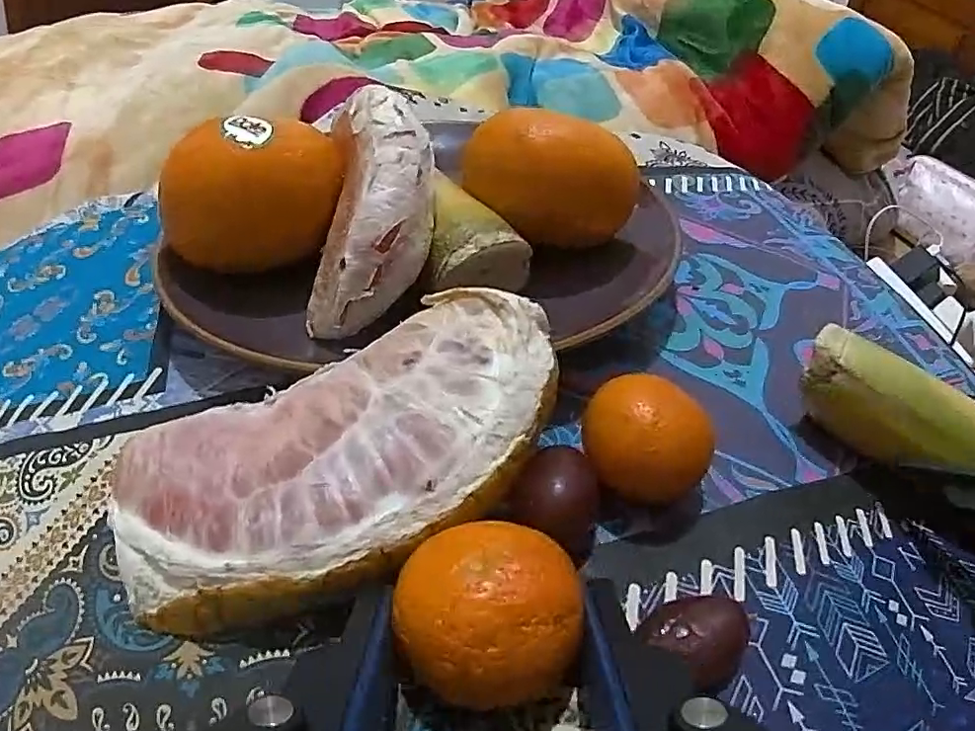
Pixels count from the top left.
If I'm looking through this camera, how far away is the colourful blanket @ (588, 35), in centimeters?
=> 70.7 centimeters.
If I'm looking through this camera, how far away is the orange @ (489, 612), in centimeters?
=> 10.0 centimeters.
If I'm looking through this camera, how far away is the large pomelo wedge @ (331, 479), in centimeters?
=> 11.8 centimeters.
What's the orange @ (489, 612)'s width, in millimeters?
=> 35 millimeters.
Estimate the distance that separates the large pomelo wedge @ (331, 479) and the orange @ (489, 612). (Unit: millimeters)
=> 42 millimeters.
